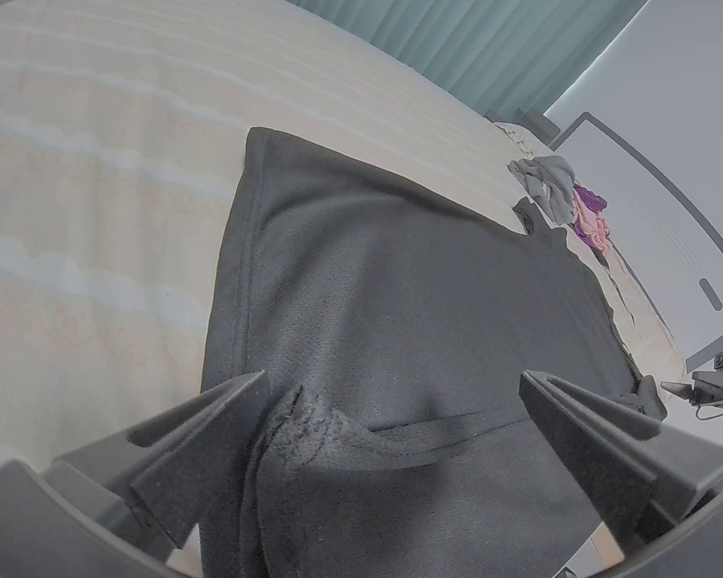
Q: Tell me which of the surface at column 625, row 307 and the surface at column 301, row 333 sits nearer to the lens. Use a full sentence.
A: Of the surface at column 625, row 307 and the surface at column 301, row 333, the one in front from the camera's view is the surface at column 301, row 333.
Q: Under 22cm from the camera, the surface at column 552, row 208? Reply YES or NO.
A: NO
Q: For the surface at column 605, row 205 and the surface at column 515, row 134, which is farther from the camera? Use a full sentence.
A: Comparing the surface at column 515, row 134 and the surface at column 605, row 205, the more distant object is the surface at column 515, row 134.
